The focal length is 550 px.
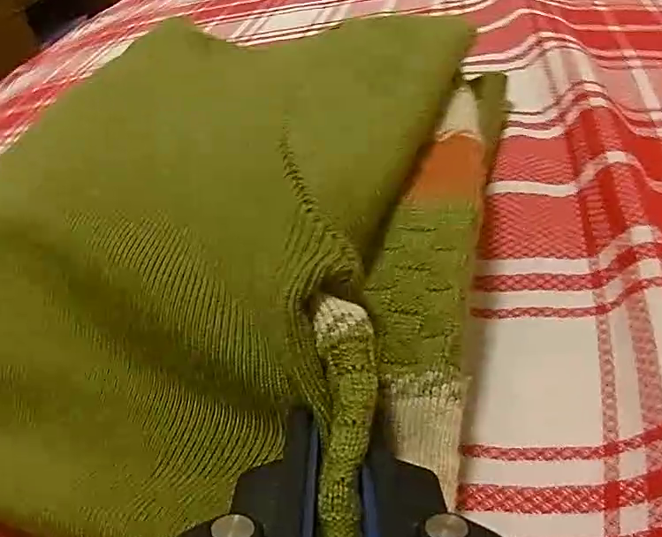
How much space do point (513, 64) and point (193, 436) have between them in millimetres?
231

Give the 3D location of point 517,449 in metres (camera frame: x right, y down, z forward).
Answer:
(0.043, 0.041, 0.115)

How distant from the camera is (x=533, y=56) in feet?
0.809

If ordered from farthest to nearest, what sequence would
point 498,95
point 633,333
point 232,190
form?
point 498,95, point 232,190, point 633,333

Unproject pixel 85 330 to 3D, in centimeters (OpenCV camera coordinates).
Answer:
(-6.3, 1.6, 12.9)

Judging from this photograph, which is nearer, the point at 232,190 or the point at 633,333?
the point at 633,333

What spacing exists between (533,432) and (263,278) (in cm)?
7.2

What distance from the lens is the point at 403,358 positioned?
122 mm

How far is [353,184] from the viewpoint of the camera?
5.74 inches

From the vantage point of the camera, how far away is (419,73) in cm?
18.9

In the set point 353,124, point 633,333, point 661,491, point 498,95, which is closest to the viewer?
point 661,491

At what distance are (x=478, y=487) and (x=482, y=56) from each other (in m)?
0.230

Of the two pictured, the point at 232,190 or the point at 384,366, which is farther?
the point at 232,190

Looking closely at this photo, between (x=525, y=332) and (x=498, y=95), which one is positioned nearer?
(x=525, y=332)

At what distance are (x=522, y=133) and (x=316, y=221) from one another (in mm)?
119

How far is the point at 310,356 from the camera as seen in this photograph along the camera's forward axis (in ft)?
0.369

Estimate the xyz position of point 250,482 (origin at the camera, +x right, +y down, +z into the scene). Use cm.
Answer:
(-1.4, 3.7, 8.9)

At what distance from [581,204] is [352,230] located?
87 millimetres

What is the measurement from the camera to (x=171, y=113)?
18.6 cm

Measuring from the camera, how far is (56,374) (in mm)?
125

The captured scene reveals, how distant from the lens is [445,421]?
0.113m

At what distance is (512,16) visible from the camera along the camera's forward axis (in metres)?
0.287

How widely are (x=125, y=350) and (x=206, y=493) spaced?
0.040m
